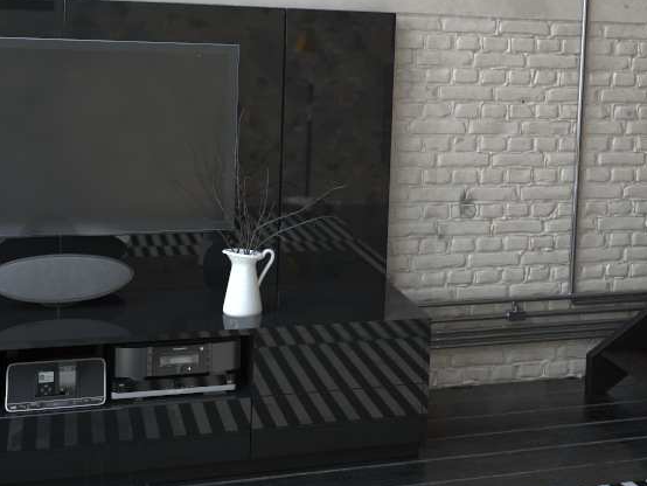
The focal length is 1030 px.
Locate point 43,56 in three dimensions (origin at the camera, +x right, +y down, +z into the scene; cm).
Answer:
(-107, -72, 402)

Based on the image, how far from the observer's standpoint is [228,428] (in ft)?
12.9

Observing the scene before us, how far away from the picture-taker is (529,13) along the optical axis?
4.61 m

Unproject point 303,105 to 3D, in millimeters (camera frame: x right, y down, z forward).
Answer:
(-88, -578, 4367)

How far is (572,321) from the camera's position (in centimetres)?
497

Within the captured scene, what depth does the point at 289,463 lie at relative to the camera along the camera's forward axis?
13.3ft

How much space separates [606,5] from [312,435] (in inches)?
93.4

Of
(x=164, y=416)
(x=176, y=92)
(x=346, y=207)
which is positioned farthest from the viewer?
(x=346, y=207)

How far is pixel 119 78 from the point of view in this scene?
4.10 meters

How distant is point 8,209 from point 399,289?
5.60ft

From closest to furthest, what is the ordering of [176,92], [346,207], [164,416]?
[164,416]
[176,92]
[346,207]

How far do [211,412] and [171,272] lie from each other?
0.72m

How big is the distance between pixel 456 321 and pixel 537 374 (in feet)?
1.74

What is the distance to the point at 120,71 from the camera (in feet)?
13.5

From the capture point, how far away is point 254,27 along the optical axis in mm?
4247

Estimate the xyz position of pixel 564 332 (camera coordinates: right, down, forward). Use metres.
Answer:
(1.15, 0.43, 4.96)

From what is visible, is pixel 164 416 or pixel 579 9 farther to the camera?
pixel 579 9

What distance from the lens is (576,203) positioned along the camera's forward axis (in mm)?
4843

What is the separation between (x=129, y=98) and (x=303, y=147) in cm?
75

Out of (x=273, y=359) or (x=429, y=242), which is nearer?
(x=273, y=359)

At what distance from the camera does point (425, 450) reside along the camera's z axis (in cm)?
423

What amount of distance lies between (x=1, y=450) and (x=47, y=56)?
1426 mm

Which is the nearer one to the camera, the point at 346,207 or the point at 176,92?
the point at 176,92
